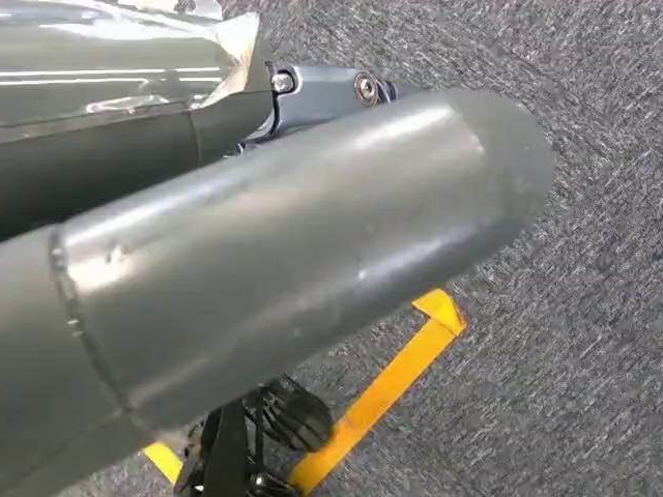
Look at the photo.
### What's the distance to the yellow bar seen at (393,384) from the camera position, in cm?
64.5

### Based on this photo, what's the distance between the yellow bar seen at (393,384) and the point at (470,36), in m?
0.509

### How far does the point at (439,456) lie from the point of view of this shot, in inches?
25.0

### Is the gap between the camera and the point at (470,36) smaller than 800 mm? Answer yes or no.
yes

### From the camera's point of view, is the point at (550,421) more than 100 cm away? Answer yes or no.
no

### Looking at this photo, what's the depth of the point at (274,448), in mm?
686

